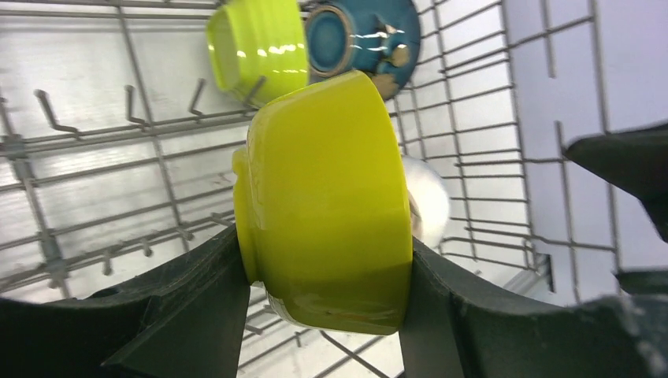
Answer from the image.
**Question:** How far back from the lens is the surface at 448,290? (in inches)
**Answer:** 3.0 inches.

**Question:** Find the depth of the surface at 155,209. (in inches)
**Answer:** 12.4 inches.

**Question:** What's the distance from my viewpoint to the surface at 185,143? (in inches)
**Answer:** 12.9 inches.

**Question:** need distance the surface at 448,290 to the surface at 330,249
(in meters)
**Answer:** 0.037 meters.

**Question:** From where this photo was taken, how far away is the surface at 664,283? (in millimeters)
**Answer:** 145 millimeters.

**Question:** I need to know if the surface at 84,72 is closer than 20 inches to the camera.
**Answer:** Yes.

